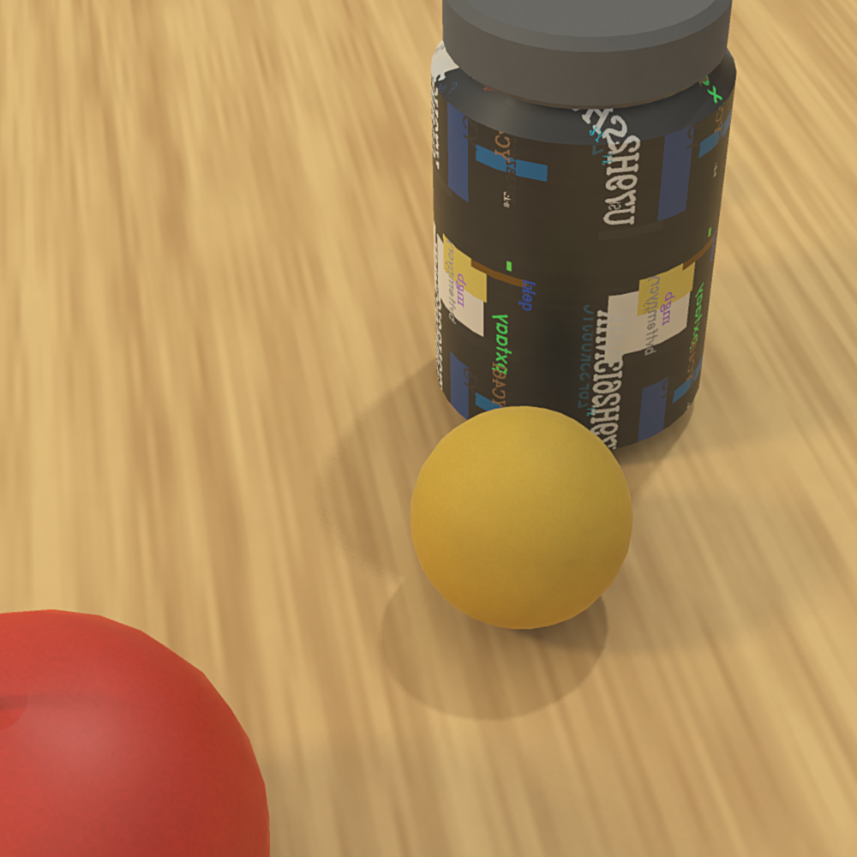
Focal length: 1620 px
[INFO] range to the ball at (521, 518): 0.297m
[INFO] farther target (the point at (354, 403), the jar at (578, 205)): the point at (354, 403)
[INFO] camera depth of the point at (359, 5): 0.533m
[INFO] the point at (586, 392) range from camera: 0.345m
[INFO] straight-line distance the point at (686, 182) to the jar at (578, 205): 0.023m
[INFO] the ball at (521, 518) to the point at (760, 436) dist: 0.093m
